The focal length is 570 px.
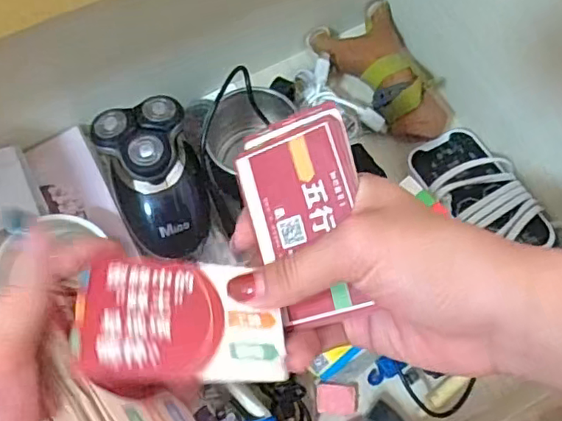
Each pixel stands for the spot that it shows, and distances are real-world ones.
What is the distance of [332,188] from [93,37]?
25.4 cm

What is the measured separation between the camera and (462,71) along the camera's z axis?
0.405 meters

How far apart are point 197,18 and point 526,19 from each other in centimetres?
23.3

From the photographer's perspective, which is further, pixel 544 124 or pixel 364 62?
pixel 364 62

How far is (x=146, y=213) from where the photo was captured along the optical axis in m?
0.363

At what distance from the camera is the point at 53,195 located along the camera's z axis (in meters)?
0.382

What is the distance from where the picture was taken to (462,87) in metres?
0.414

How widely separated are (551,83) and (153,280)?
0.253 m

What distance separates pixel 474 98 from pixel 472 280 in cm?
24.5

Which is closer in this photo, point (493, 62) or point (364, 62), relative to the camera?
point (493, 62)

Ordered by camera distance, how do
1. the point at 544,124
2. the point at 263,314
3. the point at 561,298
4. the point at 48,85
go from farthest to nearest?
the point at 48,85
the point at 544,124
the point at 263,314
the point at 561,298

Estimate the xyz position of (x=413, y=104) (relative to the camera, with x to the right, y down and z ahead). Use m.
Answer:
(0.091, -0.073, 0.391)

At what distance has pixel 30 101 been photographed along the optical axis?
387mm

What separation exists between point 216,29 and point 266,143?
0.720 ft

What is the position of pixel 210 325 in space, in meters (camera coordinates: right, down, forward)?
(-0.028, 0.045, 0.225)

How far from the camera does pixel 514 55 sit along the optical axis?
349 millimetres

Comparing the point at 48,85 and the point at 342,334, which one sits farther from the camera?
the point at 48,85

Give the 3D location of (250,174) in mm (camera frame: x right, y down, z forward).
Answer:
(-14, -16, 255)

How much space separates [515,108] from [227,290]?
0.242m

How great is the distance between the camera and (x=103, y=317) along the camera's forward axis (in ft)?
0.701

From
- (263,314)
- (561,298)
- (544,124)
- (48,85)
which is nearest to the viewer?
(561,298)

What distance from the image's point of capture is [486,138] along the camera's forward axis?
41.0 cm

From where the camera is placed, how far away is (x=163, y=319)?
0.221 meters
